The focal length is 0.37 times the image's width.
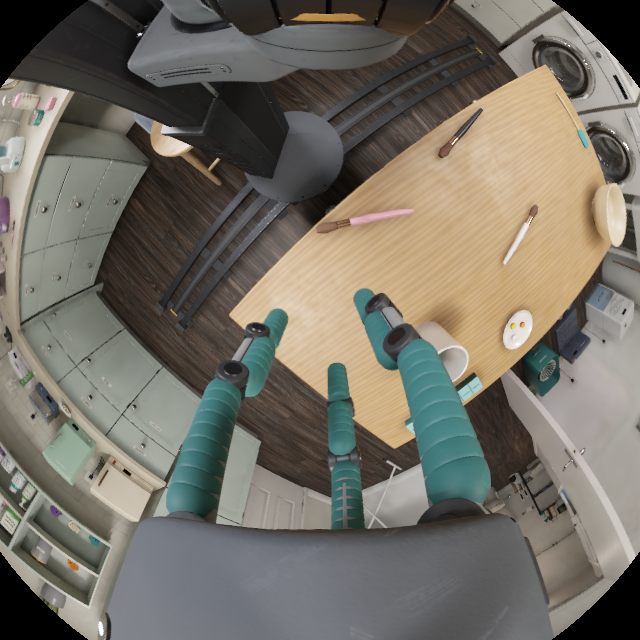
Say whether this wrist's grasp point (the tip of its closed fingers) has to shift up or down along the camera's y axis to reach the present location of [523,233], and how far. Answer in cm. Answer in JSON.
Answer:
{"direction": "up", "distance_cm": 18.3}

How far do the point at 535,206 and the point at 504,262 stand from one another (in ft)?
0.497

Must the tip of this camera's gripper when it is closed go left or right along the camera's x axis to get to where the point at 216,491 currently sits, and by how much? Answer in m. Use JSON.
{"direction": "left", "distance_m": 0.034}

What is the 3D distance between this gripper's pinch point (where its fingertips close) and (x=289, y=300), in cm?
25.7

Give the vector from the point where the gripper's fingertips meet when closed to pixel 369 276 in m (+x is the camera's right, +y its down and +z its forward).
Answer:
(0.079, -0.086, 0.225)

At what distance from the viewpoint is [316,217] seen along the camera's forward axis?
3.818ft

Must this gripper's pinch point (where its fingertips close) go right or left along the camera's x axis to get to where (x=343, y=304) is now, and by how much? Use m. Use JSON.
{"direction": "right", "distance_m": 0.036}

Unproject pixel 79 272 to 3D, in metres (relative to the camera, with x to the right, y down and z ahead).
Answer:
(-1.579, -0.312, 0.968)

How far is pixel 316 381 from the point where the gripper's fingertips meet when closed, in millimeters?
337

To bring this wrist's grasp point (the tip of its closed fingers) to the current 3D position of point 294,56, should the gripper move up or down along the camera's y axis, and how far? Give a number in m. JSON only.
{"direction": "up", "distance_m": 0.156}

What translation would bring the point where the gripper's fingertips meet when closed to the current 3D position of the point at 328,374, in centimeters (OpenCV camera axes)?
(0.2, 2.9, 1.5)

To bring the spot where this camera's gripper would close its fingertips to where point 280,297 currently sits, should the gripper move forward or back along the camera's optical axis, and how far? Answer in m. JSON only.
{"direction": "forward", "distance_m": 0.244}

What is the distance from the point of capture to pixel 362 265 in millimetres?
385

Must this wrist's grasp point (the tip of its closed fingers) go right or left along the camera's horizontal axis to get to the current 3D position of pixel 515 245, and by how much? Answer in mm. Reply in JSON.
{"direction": "right", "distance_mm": 377}

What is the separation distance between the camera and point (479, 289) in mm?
392

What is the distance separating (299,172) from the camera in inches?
33.75

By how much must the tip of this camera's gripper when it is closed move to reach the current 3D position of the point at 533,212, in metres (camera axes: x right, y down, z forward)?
(0.423, -0.228, 0.139)

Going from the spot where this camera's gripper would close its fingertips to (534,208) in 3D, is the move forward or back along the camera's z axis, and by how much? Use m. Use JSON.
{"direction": "forward", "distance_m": 0.135}
